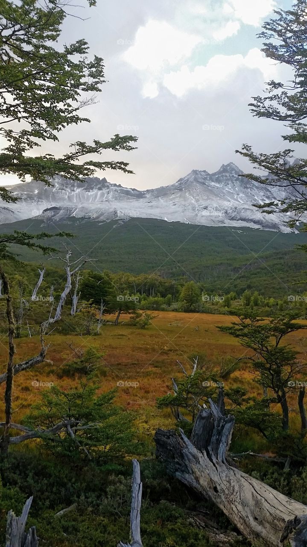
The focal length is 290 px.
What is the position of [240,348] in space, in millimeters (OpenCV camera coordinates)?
(7704, 6665, 25250)

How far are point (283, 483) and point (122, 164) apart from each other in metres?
7.91

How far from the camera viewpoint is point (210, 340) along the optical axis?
28969 millimetres

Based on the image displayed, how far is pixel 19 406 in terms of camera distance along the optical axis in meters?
11.1

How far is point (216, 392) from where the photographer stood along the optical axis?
1018 cm

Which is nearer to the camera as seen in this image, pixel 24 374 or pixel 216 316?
pixel 24 374

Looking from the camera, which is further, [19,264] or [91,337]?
[91,337]

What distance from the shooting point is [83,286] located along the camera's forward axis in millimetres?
38156

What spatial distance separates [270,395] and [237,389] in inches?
265

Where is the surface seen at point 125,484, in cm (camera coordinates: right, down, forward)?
(-55, 419, 568)

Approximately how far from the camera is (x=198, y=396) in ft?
27.7

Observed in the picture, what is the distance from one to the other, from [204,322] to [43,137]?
41.6 metres

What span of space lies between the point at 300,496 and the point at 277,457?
1623 mm

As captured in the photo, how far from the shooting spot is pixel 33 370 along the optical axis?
16.8 m

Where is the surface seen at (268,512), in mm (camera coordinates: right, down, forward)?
(1818, 3775, 4520)

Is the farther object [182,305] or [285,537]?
[182,305]

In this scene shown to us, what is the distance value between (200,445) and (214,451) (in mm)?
346

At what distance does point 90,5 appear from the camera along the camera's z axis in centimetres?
554

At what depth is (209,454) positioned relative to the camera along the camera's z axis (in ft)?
19.6

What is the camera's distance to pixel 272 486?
5906mm

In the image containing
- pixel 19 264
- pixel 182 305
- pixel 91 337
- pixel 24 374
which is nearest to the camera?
pixel 19 264

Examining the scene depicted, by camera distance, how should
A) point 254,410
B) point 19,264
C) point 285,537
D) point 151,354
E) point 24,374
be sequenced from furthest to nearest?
point 151,354 → point 24,374 → point 254,410 → point 19,264 → point 285,537

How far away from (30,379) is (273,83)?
1757 centimetres
